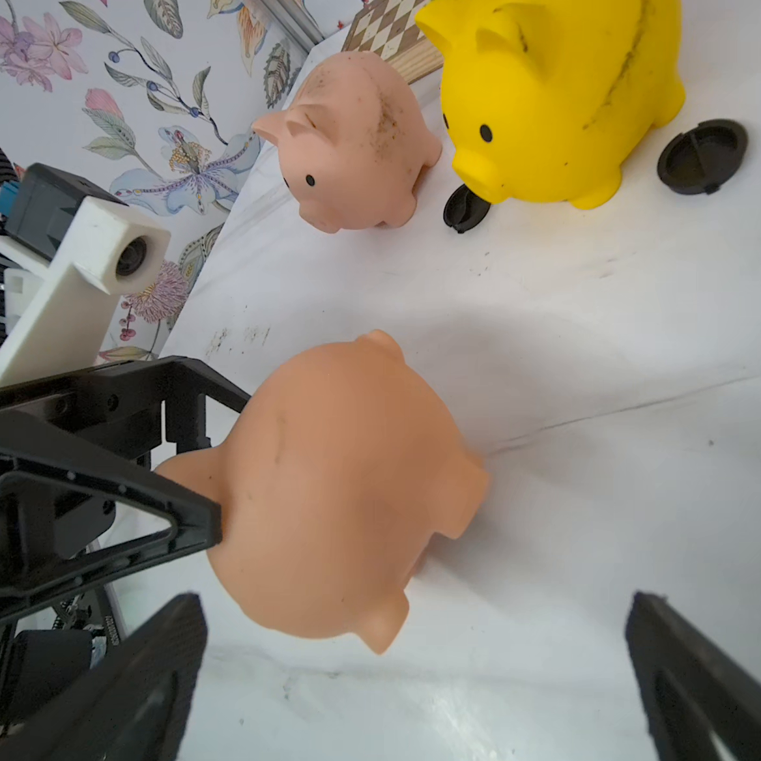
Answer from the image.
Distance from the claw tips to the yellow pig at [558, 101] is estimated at 19 centimetres.
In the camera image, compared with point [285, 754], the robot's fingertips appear higher.
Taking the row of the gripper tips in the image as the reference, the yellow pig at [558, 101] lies above it.
